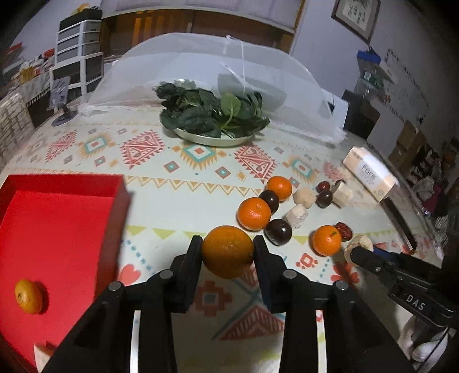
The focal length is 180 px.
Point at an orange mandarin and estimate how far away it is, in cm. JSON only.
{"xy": [228, 251], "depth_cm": 10.3}
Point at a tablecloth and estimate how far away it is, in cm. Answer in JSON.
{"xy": [178, 184], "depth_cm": 20.8}
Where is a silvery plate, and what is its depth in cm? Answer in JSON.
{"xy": [212, 140], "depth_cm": 26.1}
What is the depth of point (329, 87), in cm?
116.0
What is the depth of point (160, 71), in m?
0.345
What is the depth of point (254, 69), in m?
0.374
